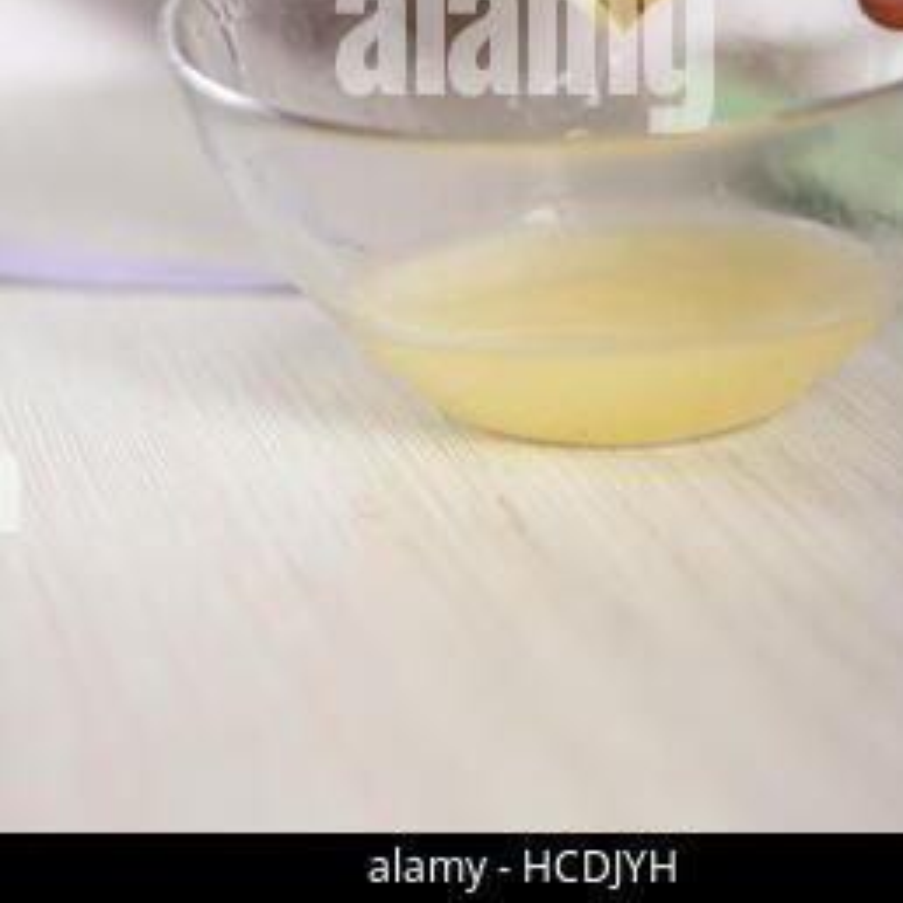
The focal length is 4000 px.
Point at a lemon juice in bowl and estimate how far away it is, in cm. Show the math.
Pixel: (621, 327)
Edges: (355, 341), (880, 313)
Apparent size = √((880 - 355)² + (341 - 313)²) = 526 px
Physical size ≈ 7.2 cm
Distance from the camera = focal length · physical size / apparent size = 4000 · 7.2 / 526 = 54.8 cm
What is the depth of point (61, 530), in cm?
53.3
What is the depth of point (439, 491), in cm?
54.1
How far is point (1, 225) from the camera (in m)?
0.63
